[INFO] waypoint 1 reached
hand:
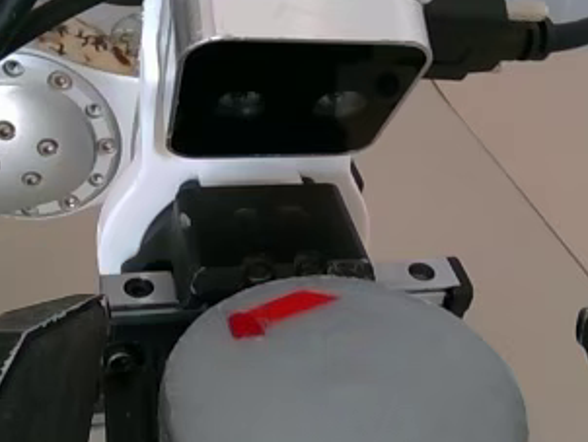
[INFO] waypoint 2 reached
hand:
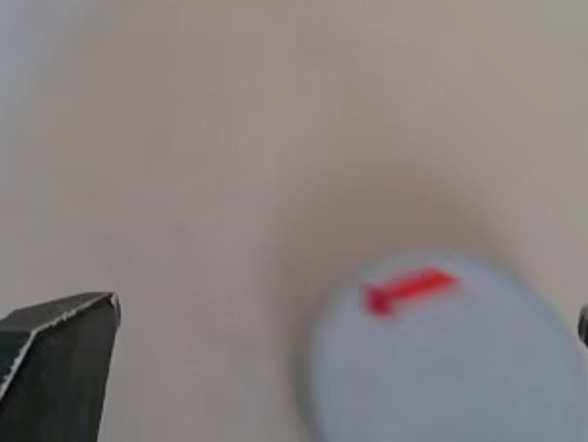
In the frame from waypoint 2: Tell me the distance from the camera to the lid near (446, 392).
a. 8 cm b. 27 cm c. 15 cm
c. 15 cm
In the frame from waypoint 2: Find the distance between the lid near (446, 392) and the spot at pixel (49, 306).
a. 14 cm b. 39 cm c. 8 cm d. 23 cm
c. 8 cm
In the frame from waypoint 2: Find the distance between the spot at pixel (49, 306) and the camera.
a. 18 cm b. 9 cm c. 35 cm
b. 9 cm
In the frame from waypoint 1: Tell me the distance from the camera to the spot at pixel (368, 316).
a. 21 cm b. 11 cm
b. 11 cm
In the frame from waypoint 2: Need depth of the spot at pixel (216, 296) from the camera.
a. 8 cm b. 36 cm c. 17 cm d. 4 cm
c. 17 cm
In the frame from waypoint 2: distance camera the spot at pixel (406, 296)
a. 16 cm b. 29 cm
a. 16 cm
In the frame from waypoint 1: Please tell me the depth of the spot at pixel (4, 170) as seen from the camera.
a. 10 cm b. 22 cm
b. 22 cm
